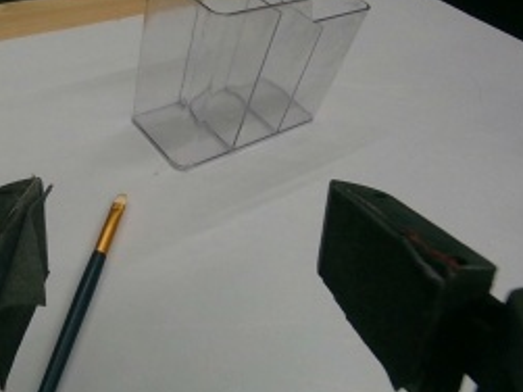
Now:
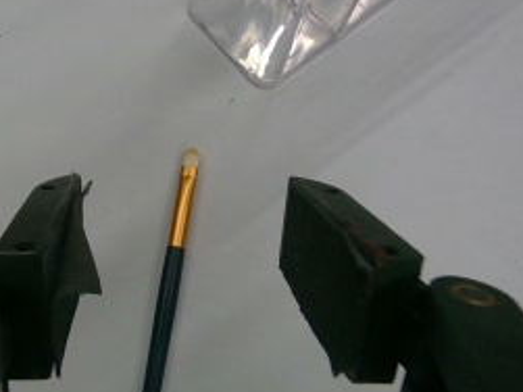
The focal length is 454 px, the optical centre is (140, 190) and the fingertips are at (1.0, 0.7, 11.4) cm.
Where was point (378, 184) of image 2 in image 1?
[258, 240]
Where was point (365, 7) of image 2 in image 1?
[250, 139]
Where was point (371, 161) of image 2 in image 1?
[253, 225]
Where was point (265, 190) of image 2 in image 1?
[176, 231]
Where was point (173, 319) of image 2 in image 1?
[87, 306]
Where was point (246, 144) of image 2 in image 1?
[164, 200]
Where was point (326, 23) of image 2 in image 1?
[225, 142]
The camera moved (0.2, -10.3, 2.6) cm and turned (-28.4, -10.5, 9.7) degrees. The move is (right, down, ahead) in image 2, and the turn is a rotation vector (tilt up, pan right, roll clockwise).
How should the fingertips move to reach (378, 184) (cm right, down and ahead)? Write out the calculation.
Same point in image 1: (258, 240)
Lens distortion: small
Corrected for the turn = (258, 240) rotated by (28.4, 10.5, -9.7) degrees = (356, -33)
Disparity in y = -33 - 184 = -217 px
Pixels from centre = -33 - 190 = -223 px
Depth = (focal length * move down - pixels from centre * move ahead) / disparity = (454 * (-10.3) - (-223) * 2.6) / (-217) = (-4676.2 - (-579.8)) / (-217) = -4096.4 / (-217) = 18.9 cm
Right of the camera = (x - centre x) * depth / focal length = (378 - 140) * 18.9 / 454 = 9.9 cm
Down from the camera = (y - centre y) * depth / focal length = (184 - 190) * 18.9 / 454 = -0.2 cm
From the fingertips = (right, down, depth) - fingertips = (9.9, -0.2, 18.9) - (1.0, 0.7, 11.4) = (8.9, -0.9, 7.5) cm
Between the fingers? no
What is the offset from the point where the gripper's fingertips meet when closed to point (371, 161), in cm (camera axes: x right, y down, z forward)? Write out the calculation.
Same point in image 1: (253, 225)
Lens distortion: small
Corrected for the turn = (253, 225) rotated by (28.4, 10.5, -9.7) degrees = (350, -51)
Disparity in y = -51 - 161 = -212 px
Pixels from centre = -51 - 190 = -241 px
Depth = (focal length * move down - pixels from centre * move ahead) / disparity = (454 * (-10.3) - (-241) * 2.6) / (-212) = (-4676.2 - (-626.6)) / (-212) = -4049.6 / (-212) = 19.1 cm
Right of the camera = (x - centre x) * depth / focal length = (371 - 140) * 19.1 / 454 = 9.7 cm
Down from the camera = (y - centre y) * depth / focal length = (161 - 190) * 19.1 / 454 = -1.2 cm
From the fingertips = (right, down, depth) - fingertips = (9.7, -1.2, 19.1) - (1.0, 0.7, 11.4) = (8.7, -1.9, 7.7) cm
Between the fingers? no
